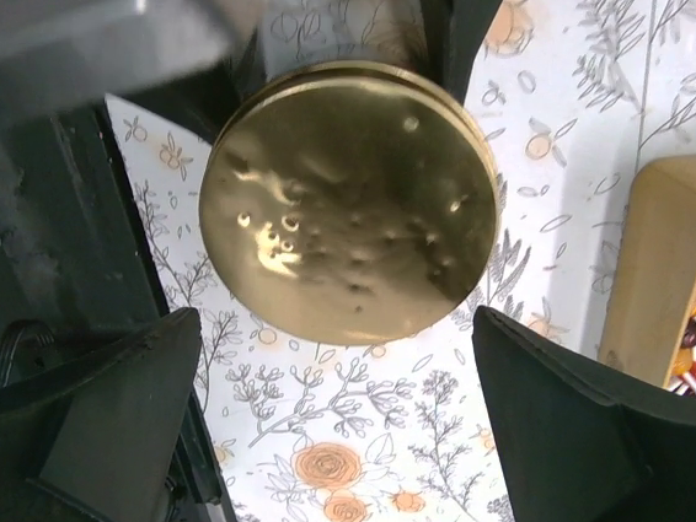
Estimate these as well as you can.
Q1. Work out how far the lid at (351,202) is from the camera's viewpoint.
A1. 12.9 cm

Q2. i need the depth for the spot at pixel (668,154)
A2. 18.9 cm

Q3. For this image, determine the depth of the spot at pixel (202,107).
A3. 14.3 cm

